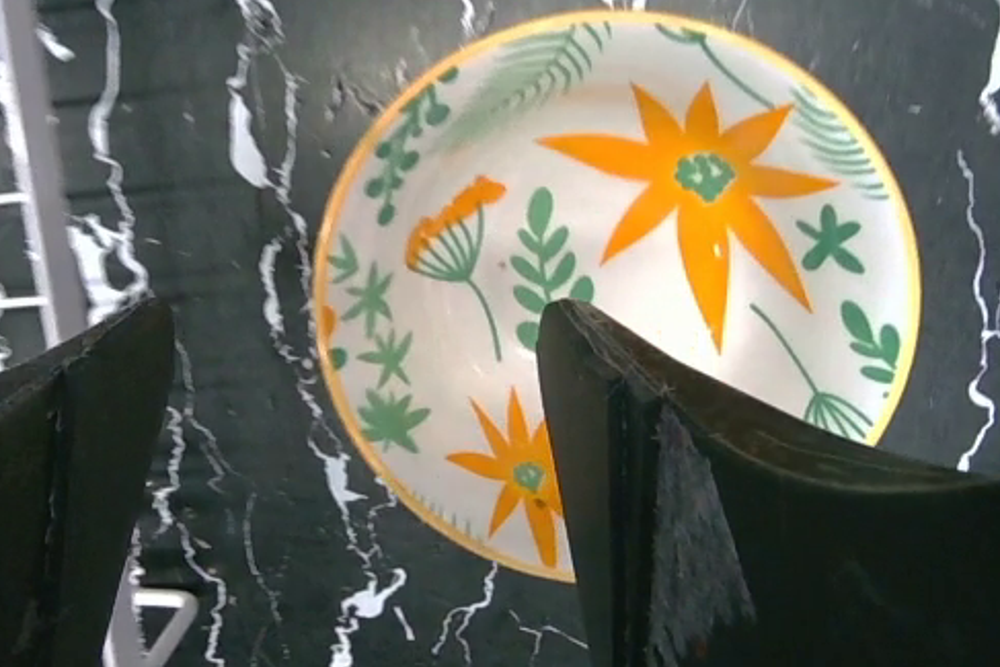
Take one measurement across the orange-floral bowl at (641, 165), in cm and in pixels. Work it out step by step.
Real span ≈ 12.1 cm
Edge pixels: (333, 396), (878, 150)
Span in pixels = √((878 - 333)² + (396 - 150)²) = 598 px
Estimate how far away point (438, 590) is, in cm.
23.8
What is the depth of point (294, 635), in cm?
24.5
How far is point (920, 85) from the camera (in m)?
0.203
